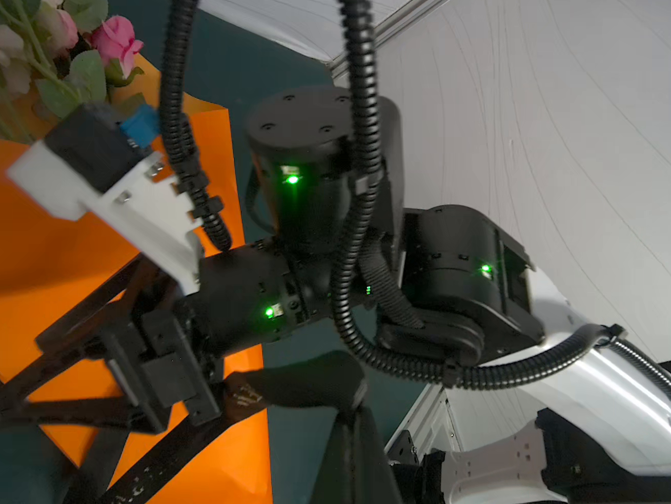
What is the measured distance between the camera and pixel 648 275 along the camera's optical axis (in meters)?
0.551

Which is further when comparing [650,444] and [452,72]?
[452,72]

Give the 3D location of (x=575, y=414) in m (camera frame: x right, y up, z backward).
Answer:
(0.167, -0.105, -0.237)

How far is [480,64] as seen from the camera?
2.126 ft

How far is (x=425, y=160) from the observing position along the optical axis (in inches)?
28.97

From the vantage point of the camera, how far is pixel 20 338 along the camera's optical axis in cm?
26.3

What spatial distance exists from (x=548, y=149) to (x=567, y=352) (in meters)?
0.541

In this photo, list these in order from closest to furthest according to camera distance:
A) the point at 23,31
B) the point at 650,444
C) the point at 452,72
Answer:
1. the point at 650,444
2. the point at 23,31
3. the point at 452,72

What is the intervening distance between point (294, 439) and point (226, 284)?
1.111 ft

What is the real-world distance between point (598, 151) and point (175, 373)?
69.2 centimetres

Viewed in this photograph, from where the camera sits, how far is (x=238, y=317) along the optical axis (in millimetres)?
192

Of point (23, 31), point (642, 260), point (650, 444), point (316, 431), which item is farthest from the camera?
point (642, 260)

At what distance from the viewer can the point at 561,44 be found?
1.879ft

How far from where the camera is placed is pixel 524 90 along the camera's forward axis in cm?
61.4

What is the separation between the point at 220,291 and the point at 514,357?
16.7 centimetres

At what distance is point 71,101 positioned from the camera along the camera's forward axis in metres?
0.302

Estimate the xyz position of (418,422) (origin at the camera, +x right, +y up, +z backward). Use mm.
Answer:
(168, -316, -698)

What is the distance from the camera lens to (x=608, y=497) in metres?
0.283

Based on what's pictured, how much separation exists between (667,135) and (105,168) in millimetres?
732

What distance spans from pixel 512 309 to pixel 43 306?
1.074ft

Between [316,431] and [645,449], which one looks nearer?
[645,449]

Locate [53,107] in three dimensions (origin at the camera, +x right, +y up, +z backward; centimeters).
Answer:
(-23.6, 11.4, -29.6)

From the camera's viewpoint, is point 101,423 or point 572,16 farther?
point 572,16
